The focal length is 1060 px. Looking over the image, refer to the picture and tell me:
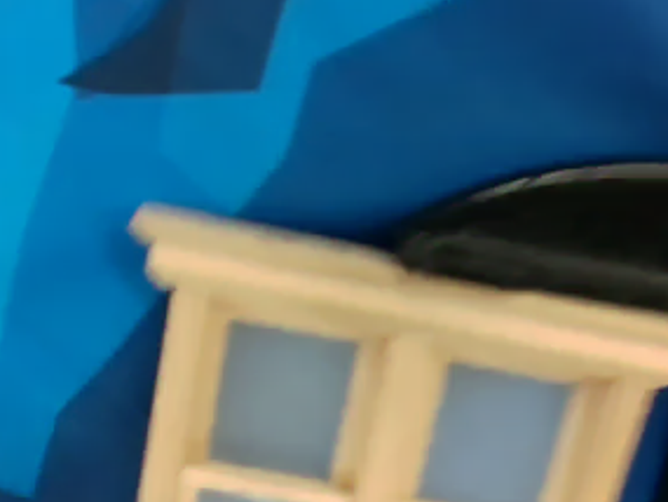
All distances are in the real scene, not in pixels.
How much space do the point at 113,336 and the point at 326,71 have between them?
0.099 metres

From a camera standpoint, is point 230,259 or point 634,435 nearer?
point 230,259

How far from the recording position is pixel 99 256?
0.304 metres

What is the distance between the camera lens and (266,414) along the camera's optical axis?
0.310 m

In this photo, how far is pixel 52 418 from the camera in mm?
317

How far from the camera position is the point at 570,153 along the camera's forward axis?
0.297 m

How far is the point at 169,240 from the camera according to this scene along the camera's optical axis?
0.292m

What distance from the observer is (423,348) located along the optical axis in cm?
30.2

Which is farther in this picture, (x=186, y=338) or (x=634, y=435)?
(x=634, y=435)

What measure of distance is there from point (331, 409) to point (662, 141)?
0.120 metres

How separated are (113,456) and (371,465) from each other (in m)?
0.079

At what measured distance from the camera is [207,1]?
0.941ft

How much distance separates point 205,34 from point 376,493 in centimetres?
14.0

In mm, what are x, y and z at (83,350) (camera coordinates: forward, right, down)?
(312, -75, 30)

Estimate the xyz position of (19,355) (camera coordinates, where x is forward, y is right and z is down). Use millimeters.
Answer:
(312, -94, 31)

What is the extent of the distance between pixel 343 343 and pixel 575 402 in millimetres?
70

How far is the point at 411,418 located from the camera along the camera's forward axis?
30.8 cm

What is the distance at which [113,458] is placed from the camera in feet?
1.052

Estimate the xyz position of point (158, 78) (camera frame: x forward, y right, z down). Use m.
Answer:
(0.292, -0.048, -0.047)

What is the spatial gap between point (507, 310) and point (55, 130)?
136 mm
